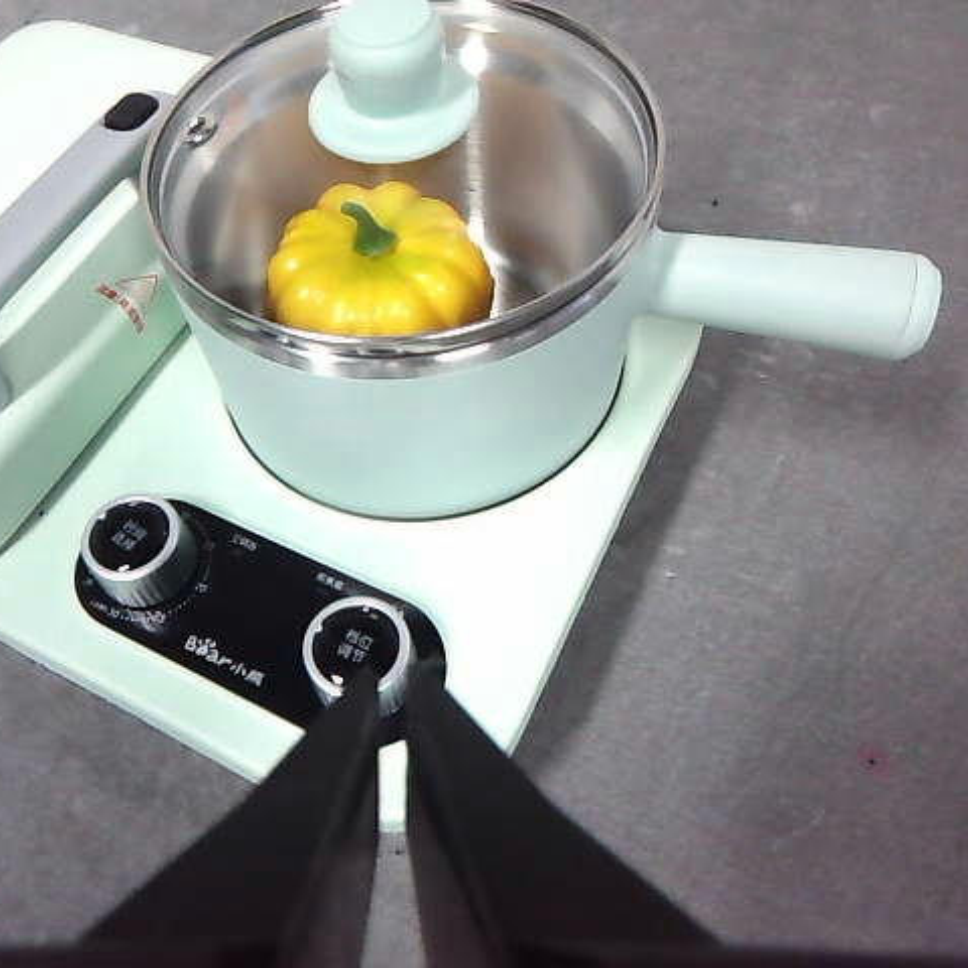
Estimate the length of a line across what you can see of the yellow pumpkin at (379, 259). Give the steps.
Actual size ~ 7.5 cm
Edges: (269, 259), (485, 259)
Size in pixels = 485 - 269 = 216 px
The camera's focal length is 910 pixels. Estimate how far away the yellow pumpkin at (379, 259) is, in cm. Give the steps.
Depth = focal length * actual size / size in pixels = 910 * 7.5 / 216 = 31.6 cm
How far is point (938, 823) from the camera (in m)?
0.296
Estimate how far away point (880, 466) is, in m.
0.366
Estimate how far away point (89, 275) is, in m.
0.336
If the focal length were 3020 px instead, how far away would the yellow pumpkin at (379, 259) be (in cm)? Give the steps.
Depth = focal length * actual size / size in pixels = 3020 * 7.5 / 216 = 104.9 cm
